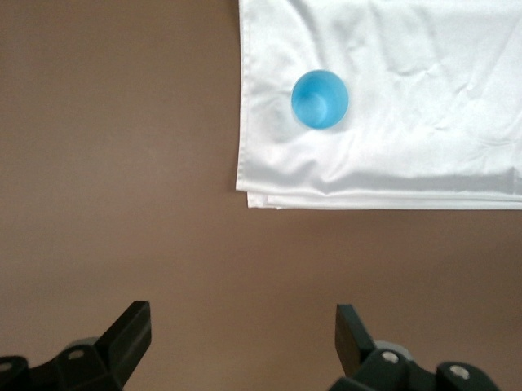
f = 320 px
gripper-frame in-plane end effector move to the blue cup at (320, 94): 0.093 m right, then 0.189 m up
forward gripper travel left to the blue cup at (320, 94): 0.317 m
